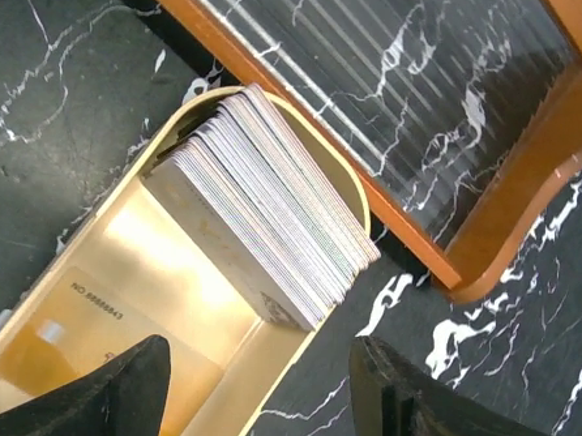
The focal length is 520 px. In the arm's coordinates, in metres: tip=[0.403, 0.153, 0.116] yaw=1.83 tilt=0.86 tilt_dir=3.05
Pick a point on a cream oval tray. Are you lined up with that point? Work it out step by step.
Cream oval tray: at (131, 264)
Going straight down, the gripper lands at: (183, 304)
Error right in the image ≈ -0.023 m
Error up in the image ≈ 0.019 m
Image right, in the arm's axes = (cos(yaw), sin(yaw)) = (cos(1.83), sin(1.83)) = (-0.256, 0.967)
Image up, in the arm's axes = (-sin(yaw), cos(yaw)) = (-0.967, -0.256)
Move = error right * image right + error up * image up = -0.023 * (-0.256, 0.967) + 0.019 * (-0.967, -0.256) = (-0.012, -0.027) m
New position = tip + move = (0.403, 0.153) + (-0.012, -0.027) = (0.391, 0.126) m
Length of the move = sqrt((-0.012)^2 + (-0.027)^2) = 0.030 m
Lined up (within 0.02 m)? 0.030 >= 0.02, so no
